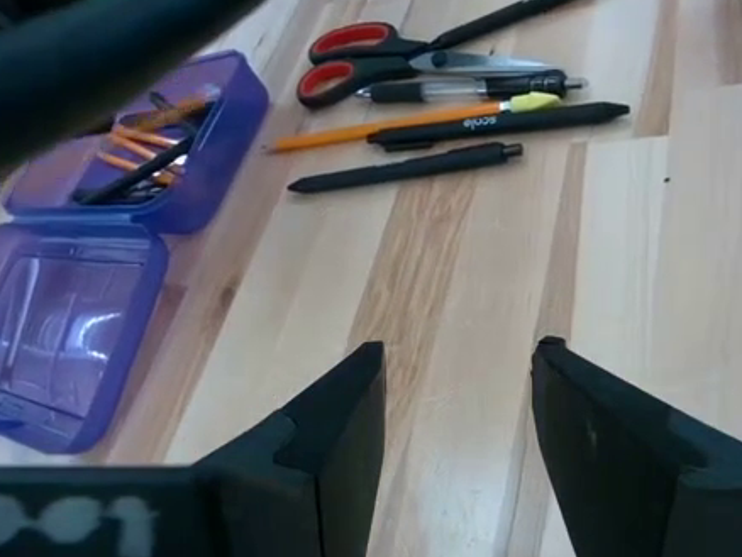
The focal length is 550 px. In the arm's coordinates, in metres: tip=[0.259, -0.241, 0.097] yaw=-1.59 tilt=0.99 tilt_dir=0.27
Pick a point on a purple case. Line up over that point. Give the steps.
Purple case: at (38, 342)
Where the gripper would land: (563, 482)
Gap right in the picture ~ -0.347 m
Gap up in the picture ~ 0.123 m
Picture right, in the arm's axes = (cos(yaw), sin(yaw)) = (cos(-1.59), sin(-1.59)) = (-0.019, -1.000)
Picture up, in the arm's axes = (-sin(yaw), cos(yaw)) = (1.000, -0.019)
Move = gap right * picture right + gap up * picture up = -0.347 * (-0.019, -1.000) + 0.123 * (1.000, -0.019) = (0.130, 0.345) m
Goal = tip + move = (0.259, -0.241) + (0.130, 0.345) = (0.389, 0.104) m
Length of the move = sqrt(0.130**2 + 0.345**2) = 0.369 m
Lined up before moving (within 0.02 m)? 0.369 >= 0.02, so no
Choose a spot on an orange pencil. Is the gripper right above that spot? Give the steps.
Orange pencil: at (531, 102)
Where the gripper would land: (563, 482)
Gap right in the picture ~ 0.012 m (measured in the arm's xy plane; from this camera angle, the point appears left of the landing spot)
Gap up in the picture ~ 0.183 m
Picture right, in the arm's axes = (cos(yaw), sin(yaw)) = (cos(-1.59), sin(-1.59)) = (-0.019, -1.000)
Picture up, in the arm's axes = (-sin(yaw), cos(yaw)) = (1.000, -0.019)
Move = gap right * picture right + gap up * picture up = 0.012 * (-0.019, -1.000) + 0.183 * (1.000, -0.019) = (0.183, -0.015) m
Goal = tip + move = (0.259, -0.241) + (0.183, -0.015) = (0.442, -0.256) m
Length of the move = sqrt(0.183**2 + (-0.015)**2) = 0.184 m
Lined up (within 0.02 m)? 0.184 >= 0.02, so no
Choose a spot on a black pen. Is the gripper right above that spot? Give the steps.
Black pen: at (488, 154)
Where the gripper would land: (563, 482)
Gap right in the picture ~ -0.013 m
Gap up in the picture ~ 0.159 m
Picture right, in the arm's axes = (cos(yaw), sin(yaw)) = (cos(-1.59), sin(-1.59)) = (-0.019, -1.000)
Picture up, in the arm's axes = (-sin(yaw), cos(yaw)) = (1.000, -0.019)
Move = gap right * picture right + gap up * picture up = -0.013 * (-0.019, -1.000) + 0.159 * (1.000, -0.019) = (0.159, 0.010) m
Goal = tip + move = (0.259, -0.241) + (0.159, 0.010) = (0.418, -0.231) m
Length of the move = sqrt(0.159**2 + 0.010**2) = 0.159 m
Lined up (within 0.02 m)? 0.159 >= 0.02, so no
